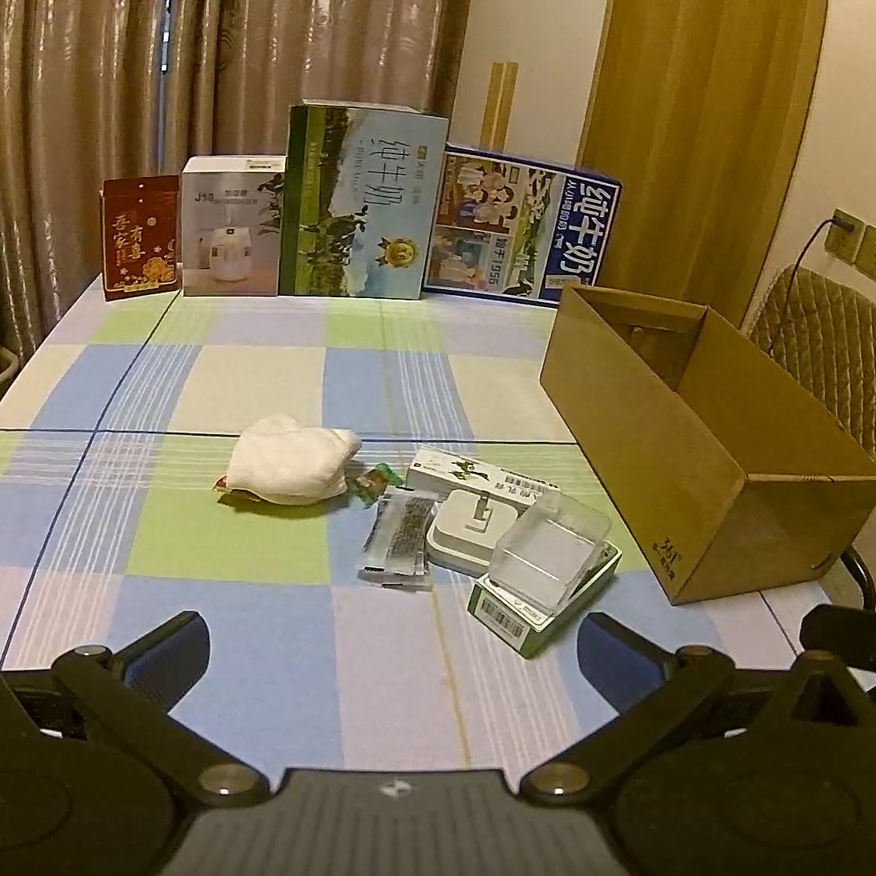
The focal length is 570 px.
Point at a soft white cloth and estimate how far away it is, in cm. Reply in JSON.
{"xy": [285, 462], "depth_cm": 41.8}
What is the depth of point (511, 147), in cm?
102.4
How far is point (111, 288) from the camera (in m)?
0.675
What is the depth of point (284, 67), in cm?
123.0
